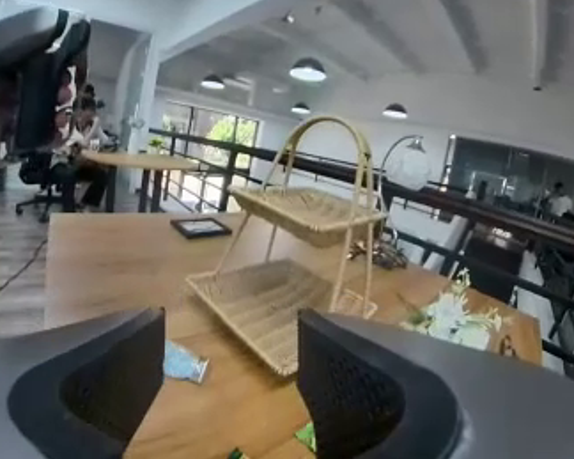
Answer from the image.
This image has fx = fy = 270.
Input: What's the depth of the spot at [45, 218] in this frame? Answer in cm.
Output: That's 189.8 cm.
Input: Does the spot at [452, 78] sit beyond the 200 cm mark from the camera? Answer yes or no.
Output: Yes
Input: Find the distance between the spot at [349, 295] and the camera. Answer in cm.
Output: 50.3 cm from the camera.
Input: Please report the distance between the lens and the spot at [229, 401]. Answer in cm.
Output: It's about 29.2 cm away.
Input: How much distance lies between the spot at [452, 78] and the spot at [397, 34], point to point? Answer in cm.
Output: Best guess: 166.0 cm.
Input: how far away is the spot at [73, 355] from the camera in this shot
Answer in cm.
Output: Estimated at 5.9 cm.
